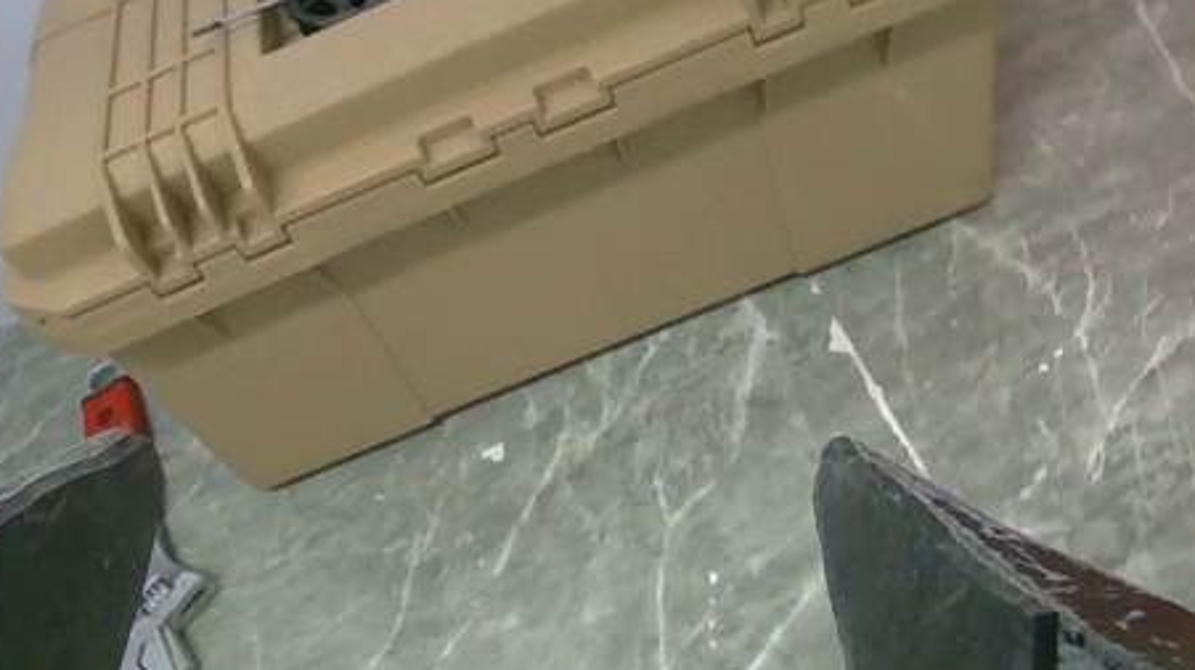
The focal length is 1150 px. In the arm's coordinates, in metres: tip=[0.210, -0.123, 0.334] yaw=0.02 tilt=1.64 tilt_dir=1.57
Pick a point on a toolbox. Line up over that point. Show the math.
Toolbox: at (549, 184)
Where the gripper would land: below the image
Gap right in the image ≈ -0.046 m
Gap up in the image ≈ 0.289 m
Image right, in the arm's axes = (cos(yaw), sin(yaw)) = (cos(0.02), sin(0.02)) = (1.000, 0.020)
Image up, in the arm's axes = (-sin(yaw), cos(yaw)) = (-0.020, 1.000)
Move = gap right * image right + gap up * image up = -0.046 * (1.000, 0.020) + 0.289 * (-0.020, 1.000) = (-0.052, 0.288) m
Goal = tip + move = (0.210, -0.123) + (-0.052, 0.288) = (0.158, 0.165) m
Length of the move = sqrt((-0.052)^2 + 0.288^2) = 0.293 m
Already lined up (within 0.02 m)? 0.293 >= 0.02, so no
